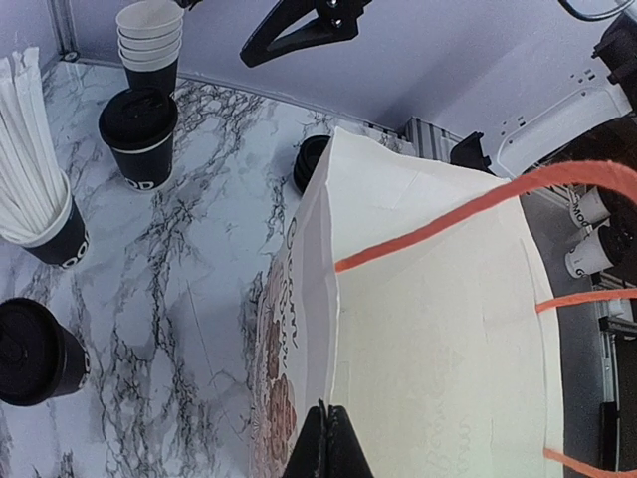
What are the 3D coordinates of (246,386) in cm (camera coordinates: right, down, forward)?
(-8.3, 15.0, 33.0)

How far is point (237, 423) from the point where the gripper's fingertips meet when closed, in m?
0.271

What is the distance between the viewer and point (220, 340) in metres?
0.343

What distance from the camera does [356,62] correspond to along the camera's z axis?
516 mm

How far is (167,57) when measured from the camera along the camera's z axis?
350 millimetres

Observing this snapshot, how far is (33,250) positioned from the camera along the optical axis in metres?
0.240

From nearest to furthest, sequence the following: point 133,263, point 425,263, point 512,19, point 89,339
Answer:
point 425,263 → point 89,339 → point 133,263 → point 512,19

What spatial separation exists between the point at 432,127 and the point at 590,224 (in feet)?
1.517

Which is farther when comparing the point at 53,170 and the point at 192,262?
the point at 192,262

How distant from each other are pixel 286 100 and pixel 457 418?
532 millimetres

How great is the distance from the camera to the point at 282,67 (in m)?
0.541

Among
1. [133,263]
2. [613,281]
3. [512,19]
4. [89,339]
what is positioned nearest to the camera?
[89,339]

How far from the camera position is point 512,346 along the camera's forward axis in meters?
0.217

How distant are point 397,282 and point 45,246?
31.6 cm

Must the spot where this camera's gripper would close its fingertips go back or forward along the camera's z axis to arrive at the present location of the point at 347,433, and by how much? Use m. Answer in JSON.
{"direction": "back", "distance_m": 0.018}

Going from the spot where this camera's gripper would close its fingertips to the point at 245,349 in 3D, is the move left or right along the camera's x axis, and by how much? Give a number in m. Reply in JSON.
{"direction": "left", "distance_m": 0.087}

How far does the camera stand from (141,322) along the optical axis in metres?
0.323

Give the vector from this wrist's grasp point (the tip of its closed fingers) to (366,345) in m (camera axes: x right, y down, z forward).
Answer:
(0.029, 0.017, 0.137)

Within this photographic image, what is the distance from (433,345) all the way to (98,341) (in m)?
0.333

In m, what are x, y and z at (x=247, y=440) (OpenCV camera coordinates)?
(-0.081, 0.203, 0.305)

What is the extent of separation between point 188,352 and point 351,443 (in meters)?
0.304

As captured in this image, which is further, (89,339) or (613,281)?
(613,281)

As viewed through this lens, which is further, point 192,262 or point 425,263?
point 192,262

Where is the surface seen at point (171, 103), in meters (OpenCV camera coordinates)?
(-0.164, -0.153, 0.313)

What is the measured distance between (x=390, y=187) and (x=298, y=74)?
48.0 centimetres

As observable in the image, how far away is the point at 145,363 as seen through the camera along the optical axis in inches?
12.05

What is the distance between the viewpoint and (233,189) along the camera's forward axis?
16.67 inches
